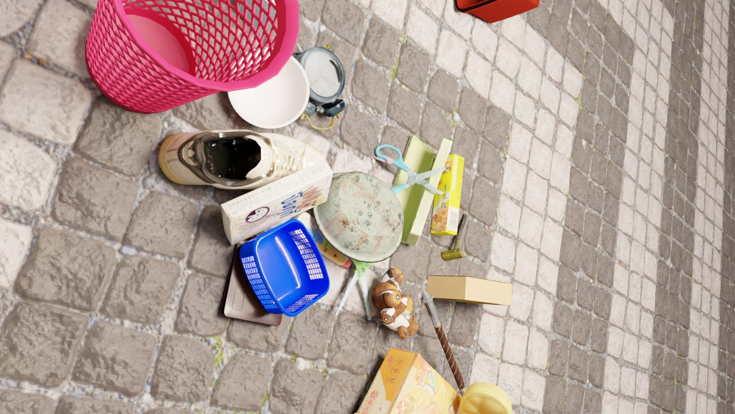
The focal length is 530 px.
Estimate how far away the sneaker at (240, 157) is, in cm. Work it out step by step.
Edge pixels: (157, 160), (322, 160)
Real size across the line of sight ≈ 21.7 cm
Size in the image = 322 - 157 = 165 px
Distance = focal length * real size / size in the image = 530 * 21.7 / 165 = 69.7 cm
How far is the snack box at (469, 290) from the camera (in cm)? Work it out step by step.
Edge pixels: (427, 285), (512, 293)
Real size across the line of sight ≈ 15.3 cm
Size in the image = sqrt((512 - 427)^2 + (293 - 285)^2) = 85 px
Distance = focal length * real size / size in the image = 530 * 15.3 / 85 = 95.4 cm
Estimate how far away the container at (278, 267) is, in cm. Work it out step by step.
Edge pixels: (265, 231), (304, 310)
Real size across the line of sight ≈ 11.8 cm
Size in the image = sqrt((304 - 265)^2 + (310 - 231)^2) = 88 px
Distance = focal length * real size / size in the image = 530 * 11.8 / 88 = 71.1 cm
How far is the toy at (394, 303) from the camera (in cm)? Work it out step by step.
Edge pixels: (383, 274), (407, 338)
Real size across the line of sight ≈ 10.9 cm
Size in the image = sqrt((407 - 383)^2 + (338 - 274)^2) = 68 px
Distance = focal length * real size / size in the image = 530 * 10.9 / 68 = 85.0 cm
